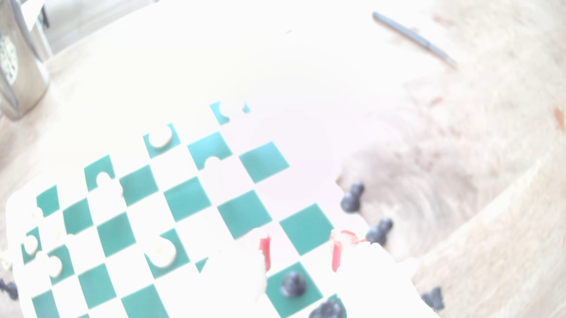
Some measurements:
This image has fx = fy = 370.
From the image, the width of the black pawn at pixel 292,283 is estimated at 1.8 cm.
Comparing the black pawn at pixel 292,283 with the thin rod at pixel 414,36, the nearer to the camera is the black pawn.
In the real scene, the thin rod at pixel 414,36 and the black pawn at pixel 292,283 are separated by 29.9 cm, point to point.
